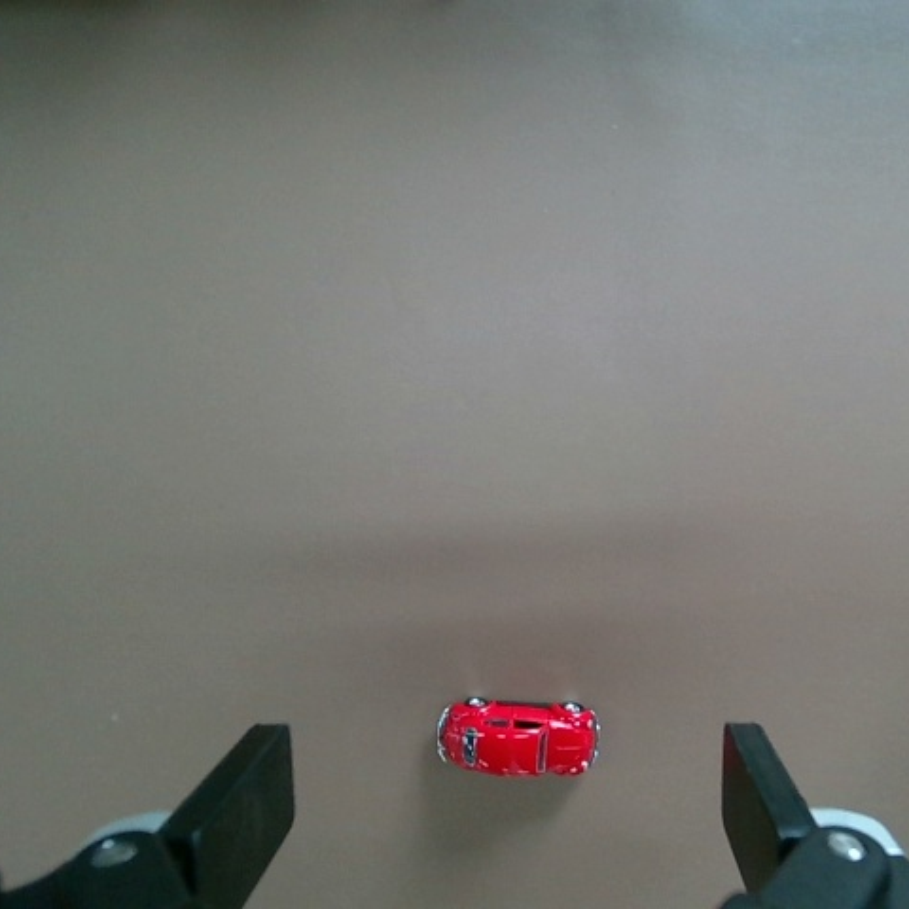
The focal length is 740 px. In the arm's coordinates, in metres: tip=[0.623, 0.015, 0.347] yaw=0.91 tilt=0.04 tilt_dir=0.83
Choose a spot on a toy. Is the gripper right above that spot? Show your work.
Toy: pixel (516, 735)
Spot straight below the gripper: (518, 505)
Offset right in the picture ≈ -0.005 m
Offset up in the picture ≈ -0.153 m
Picture right, in the arm's axes = (cos(yaw), sin(yaw)) = (cos(0.91), sin(0.91)) = (0.614, 0.790)
Picture up, in the arm's axes = (-sin(yaw), cos(yaw)) = (-0.790, 0.614)
Move = offset right * picture right + offset up * picture up = -0.005 * (0.614, 0.790) + (-0.153) * (-0.790, 0.614) = (0.118, -0.098) m
New position = tip + move = (0.623, 0.015) + (0.118, -0.098) = (0.741, -0.083) m
Distance to move = sqrt(0.118^2 + (-0.098)^2) = 0.153 m
Lined up (within 0.02 m)? 0.153 >= 0.02, so no
